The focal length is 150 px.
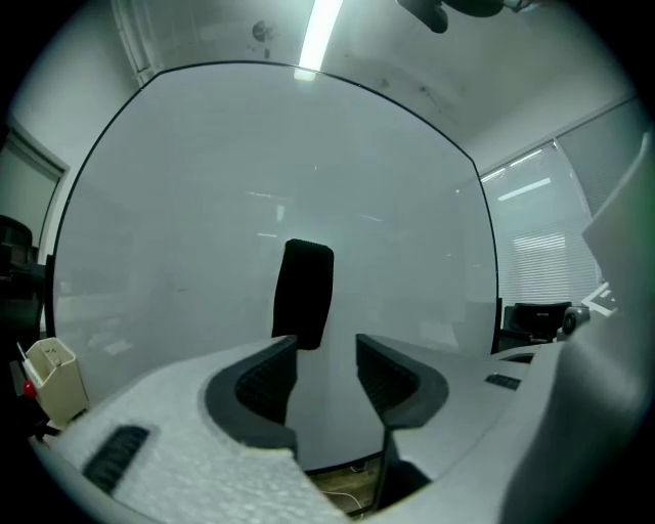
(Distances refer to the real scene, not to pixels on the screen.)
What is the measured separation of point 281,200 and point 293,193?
1.7 centimetres

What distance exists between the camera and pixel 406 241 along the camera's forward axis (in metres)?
0.230

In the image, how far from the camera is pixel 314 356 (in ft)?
0.535

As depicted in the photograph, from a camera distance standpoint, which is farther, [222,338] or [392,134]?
[392,134]

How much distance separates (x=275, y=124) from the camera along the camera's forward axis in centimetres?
18.8

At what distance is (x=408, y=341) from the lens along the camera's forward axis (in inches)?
8.14

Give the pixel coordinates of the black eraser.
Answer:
[305, 291]

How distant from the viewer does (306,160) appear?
0.195 meters

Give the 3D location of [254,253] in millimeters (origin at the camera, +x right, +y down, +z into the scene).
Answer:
(-81, -8, 160)

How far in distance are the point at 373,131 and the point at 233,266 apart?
0.343m

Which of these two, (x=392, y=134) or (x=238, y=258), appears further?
(x=392, y=134)

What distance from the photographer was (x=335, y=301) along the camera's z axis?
0.180 meters

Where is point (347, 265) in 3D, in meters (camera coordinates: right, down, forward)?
(0.025, 0.006, 0.192)

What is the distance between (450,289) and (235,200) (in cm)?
38.6

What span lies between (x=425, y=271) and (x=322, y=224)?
188 millimetres

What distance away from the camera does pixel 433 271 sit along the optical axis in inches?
9.59

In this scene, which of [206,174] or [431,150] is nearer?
[206,174]

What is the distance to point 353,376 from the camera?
0.568 ft
